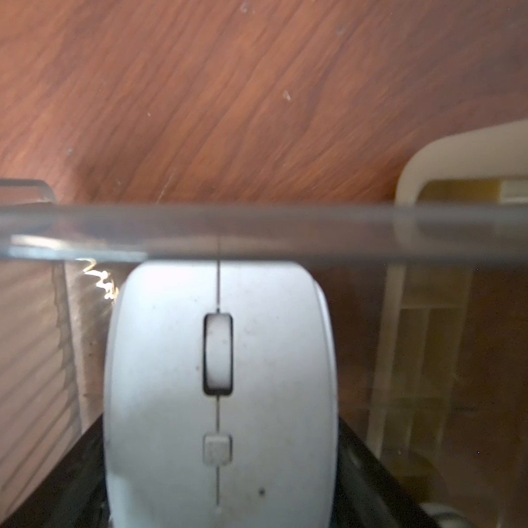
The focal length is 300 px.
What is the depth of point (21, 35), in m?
0.082
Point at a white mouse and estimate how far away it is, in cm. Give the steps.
Location: (208, 409)
Endpoints: (104, 394), (336, 394)
Apparent size = 336 − 104 = 232 px
True size ≈ 5.2 cm
Depth = focal length × true size ÷ apparent size = 300 × 5.2 ÷ 232 = 6.7 cm
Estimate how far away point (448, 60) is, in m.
0.089
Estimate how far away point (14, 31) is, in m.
0.081
